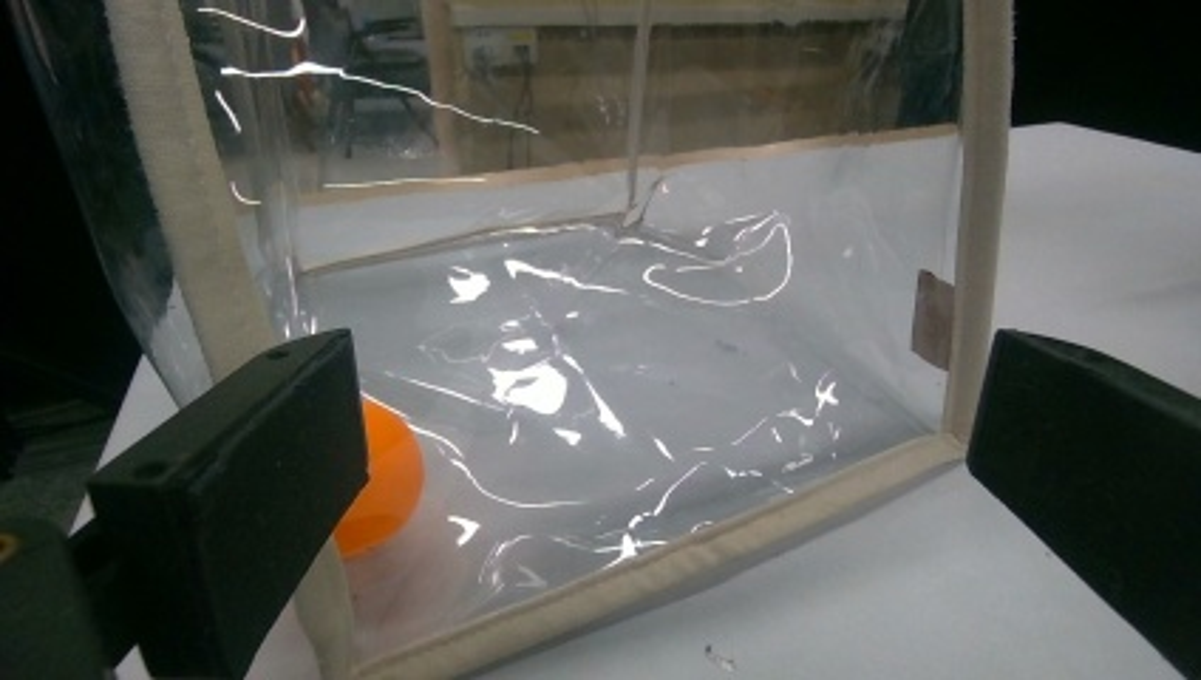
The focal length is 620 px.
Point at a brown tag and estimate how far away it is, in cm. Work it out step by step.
Position in the image: (936, 290)
Edges: (930, 360), (936, 275)
Apparent size = √((936 - 930)² + (360 - 275)²) = 85 px
Actual size ≈ 2.9 cm
Depth = focal length × actual size / apparent size = 620 × 2.9 / 85 = 21.2 cm
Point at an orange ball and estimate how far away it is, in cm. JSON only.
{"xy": [378, 517], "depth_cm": 17.3}
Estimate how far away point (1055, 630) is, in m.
0.157
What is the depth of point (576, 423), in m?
0.225
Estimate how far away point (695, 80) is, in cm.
46.0
